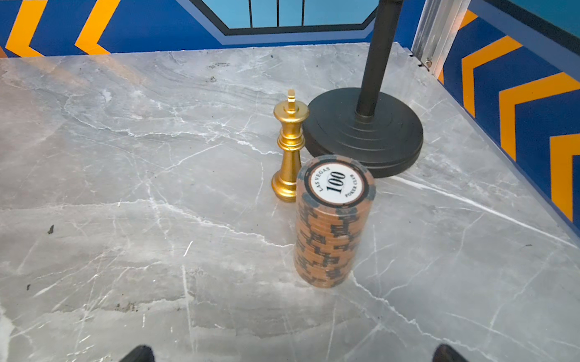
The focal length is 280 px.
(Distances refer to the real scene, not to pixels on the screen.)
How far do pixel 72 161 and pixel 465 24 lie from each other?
480 millimetres

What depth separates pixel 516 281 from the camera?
179 mm

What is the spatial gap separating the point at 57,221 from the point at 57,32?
306 millimetres

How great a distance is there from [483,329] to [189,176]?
8.97 inches

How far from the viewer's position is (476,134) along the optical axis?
0.280 metres

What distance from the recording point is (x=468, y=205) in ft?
0.725

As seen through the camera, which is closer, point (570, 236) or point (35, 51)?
point (570, 236)

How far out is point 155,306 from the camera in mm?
164

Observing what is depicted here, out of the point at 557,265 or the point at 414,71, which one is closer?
the point at 557,265

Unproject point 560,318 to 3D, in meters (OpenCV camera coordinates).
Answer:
(0.166, 0.079, 0.164)

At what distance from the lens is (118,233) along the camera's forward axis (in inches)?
7.72

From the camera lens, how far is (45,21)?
1.225 feet

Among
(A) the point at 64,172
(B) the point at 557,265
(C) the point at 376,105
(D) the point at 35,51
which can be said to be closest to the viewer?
(B) the point at 557,265

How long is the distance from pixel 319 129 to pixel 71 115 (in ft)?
0.807

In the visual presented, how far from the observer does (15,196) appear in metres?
0.216

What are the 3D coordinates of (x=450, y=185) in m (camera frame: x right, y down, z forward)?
(0.136, 0.004, 0.236)

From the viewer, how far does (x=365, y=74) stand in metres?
0.260

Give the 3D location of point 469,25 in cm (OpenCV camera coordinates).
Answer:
(23.8, -19.0, 38.1)

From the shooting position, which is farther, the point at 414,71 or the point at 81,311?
the point at 414,71

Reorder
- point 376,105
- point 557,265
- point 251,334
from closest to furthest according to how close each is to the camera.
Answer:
point 251,334 < point 557,265 < point 376,105

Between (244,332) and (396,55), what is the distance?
1.237ft

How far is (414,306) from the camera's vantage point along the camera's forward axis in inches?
6.55

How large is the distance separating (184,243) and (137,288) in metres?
0.038
